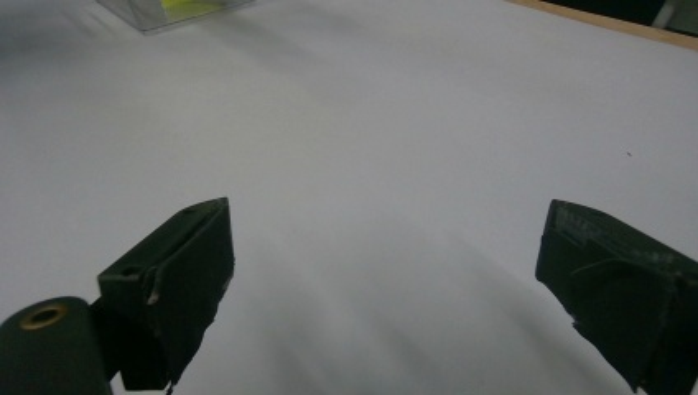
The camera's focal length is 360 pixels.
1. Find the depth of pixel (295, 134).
Approximately 23 cm.
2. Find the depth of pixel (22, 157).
Approximately 22 cm.
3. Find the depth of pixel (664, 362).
Approximately 6 cm.
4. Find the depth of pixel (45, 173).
Approximately 21 cm.
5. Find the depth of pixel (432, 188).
Approximately 19 cm.
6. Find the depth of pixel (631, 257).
Approximately 7 cm.
